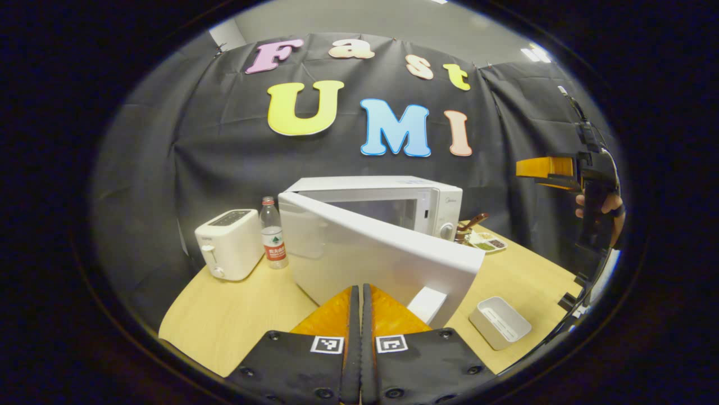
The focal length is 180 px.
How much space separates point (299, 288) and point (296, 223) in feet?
0.824

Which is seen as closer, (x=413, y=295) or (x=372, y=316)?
(x=372, y=316)

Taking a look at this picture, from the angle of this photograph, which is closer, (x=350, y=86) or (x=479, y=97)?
(x=350, y=86)

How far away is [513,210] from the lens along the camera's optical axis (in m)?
0.975

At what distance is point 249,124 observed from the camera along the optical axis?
0.589 meters

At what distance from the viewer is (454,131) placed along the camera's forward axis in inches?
33.40

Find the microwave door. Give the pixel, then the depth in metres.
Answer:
(382, 256), 0.154 metres

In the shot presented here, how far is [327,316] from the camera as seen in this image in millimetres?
90

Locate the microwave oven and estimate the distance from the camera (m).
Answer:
(387, 196), 0.403 m

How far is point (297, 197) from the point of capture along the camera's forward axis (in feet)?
0.994

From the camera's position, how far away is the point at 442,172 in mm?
864

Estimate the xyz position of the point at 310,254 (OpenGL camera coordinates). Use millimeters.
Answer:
(-78, -88, -272)

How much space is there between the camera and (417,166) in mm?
831

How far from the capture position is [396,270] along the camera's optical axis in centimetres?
14.5

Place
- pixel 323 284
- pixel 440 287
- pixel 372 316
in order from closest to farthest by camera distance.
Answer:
pixel 372 316 → pixel 440 287 → pixel 323 284

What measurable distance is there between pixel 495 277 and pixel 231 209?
3.445ft

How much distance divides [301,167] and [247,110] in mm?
415

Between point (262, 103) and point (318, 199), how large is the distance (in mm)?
644

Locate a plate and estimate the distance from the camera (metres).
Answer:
(487,242), 0.607 metres

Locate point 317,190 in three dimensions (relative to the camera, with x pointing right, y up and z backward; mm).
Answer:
(-88, 36, -367)
